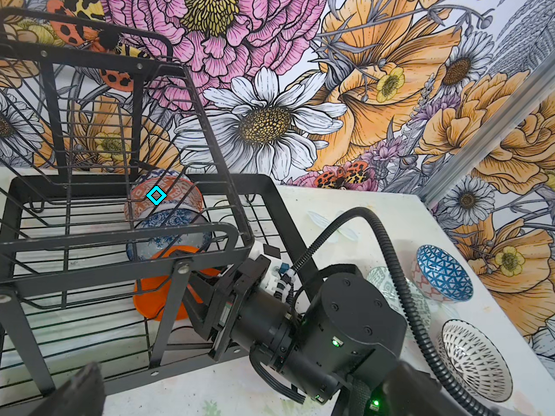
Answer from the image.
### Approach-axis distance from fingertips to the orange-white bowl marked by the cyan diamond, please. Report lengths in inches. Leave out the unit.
12.2

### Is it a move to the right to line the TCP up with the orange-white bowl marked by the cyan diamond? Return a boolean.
False

